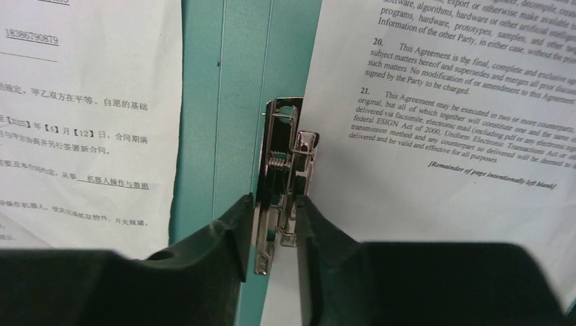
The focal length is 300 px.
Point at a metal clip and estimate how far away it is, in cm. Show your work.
Location: (289, 146)
Edge pixels: (258, 183), (307, 189)
Size in pixels = √((307 − 258)² + (189 − 183)²) = 49 px
Physical size ≈ 2.5 cm
Distance from the camera = focal length × physical size / size in pixels = 300 × 2.5 / 49 = 15.3 cm
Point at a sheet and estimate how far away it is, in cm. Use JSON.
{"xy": [90, 52], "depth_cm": 15.4}
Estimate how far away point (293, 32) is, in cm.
14.5
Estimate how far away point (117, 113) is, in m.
0.163
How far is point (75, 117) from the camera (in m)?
0.166
